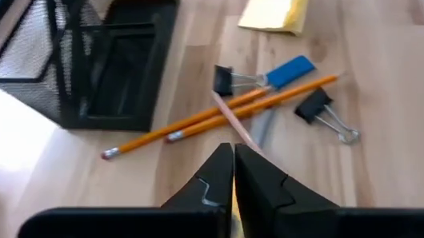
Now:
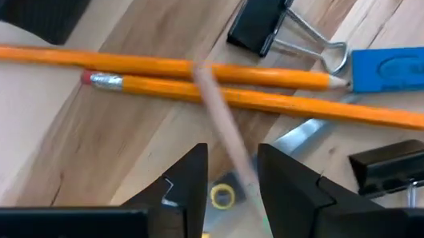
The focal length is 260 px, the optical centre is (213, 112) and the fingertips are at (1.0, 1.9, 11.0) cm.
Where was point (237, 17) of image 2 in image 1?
[215, 84]
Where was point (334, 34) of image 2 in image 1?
[256, 73]
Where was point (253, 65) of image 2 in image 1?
[230, 100]
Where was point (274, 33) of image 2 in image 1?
[231, 84]
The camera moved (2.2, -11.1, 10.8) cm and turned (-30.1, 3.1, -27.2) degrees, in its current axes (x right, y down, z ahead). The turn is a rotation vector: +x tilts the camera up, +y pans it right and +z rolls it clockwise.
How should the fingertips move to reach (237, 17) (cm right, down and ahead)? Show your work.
Same point in image 1: (215, 84)
Lens distortion: small
With the camera's turn undone = (215, 84) rotated by (30.1, -3.1, 27.2) degrees = (253, -70)
Shift in y = -70 - 17 = -87 px
Pixels from centre = -70 - 112 = -182 px
Depth = (focal length * move down - pixels from centre * move ahead) / shift = (260 * (-11.1) - (-182) * 10.8) / (-87) = (-2886 - (-1965.6)) / (-87) = -920.4 / (-87) = 10.6 cm
Right of the camera = (x - centre x) * depth / focal length = (237 - 213) * 10.6 / 260 = 1.0 cm
Down from the camera = (y - centre y) * depth / focal length = (17 - 112) * 10.6 / 260 = -3.9 cm
Offset = (right, down, depth) - fingertips = (1.0, -3.9, 10.6) - (1.0, 1.9, 11.0) = (0.0, -5.8, -0.4) cm
Would closing now pinch that exact spot? no
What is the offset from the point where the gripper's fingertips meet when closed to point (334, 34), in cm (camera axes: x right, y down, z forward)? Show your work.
Same point in image 1: (256, 73)
Lens distortion: small
With the camera's turn undone = (256, 73) rotated by (30.1, -3.1, 27.2) degrees = (303, -58)
Shift in y = -58 - 34 = -92 px
Pixels from centre = -58 - 112 = -170 px
Depth = (focal length * move down - pixels from centre * move ahead) / shift = (260 * (-11.1) - (-170) * 10.8) / (-92) = (-2886 - (-1836)) / (-92) = -1050 / (-92) = 11.4 cm
Right of the camera = (x - centre x) * depth / focal length = (334 - 213) * 11.4 / 260 = 5.3 cm
Down from the camera = (y - centre y) * depth / focal length = (34 - 112) * 11.4 / 260 = -3.4 cm
Offset = (right, down, depth) - fingertips = (5.3, -3.4, 11.4) - (1.0, 1.9, 11.0) = (4.3, -5.3, 0.4) cm
Would closing now pinch that exact spot? no
